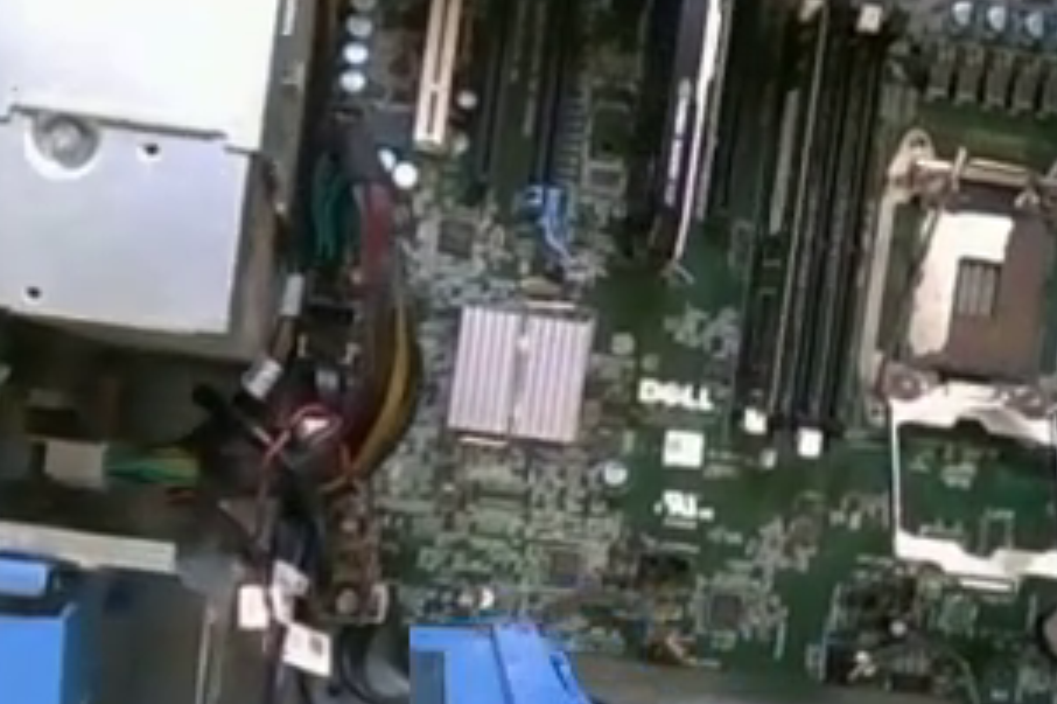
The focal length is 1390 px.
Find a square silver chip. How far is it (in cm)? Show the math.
Location: (523, 359)
Edges: (457, 368), (586, 380)
Span in the image = √((586 - 457)² + (380 - 368)²) = 130 px
True span ≈ 4.4 cm
Depth = focal length × true span / span in the image = 1390 × 4.4 / 130 = 47.0 cm
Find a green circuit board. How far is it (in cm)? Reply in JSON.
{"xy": [670, 537], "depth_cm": 48.3}
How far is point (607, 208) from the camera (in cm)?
47.7
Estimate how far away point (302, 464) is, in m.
0.421
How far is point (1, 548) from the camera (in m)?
0.334
